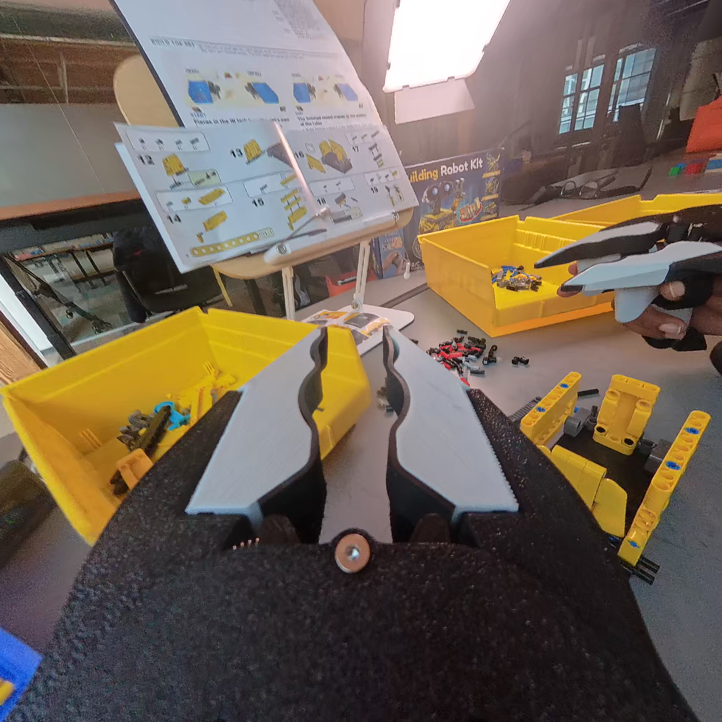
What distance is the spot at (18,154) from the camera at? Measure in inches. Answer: approx. 95.0 in
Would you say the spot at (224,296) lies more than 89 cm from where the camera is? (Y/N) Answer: Y
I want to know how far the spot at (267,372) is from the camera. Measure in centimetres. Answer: approx. 10.3 cm
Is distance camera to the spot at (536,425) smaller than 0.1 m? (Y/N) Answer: N
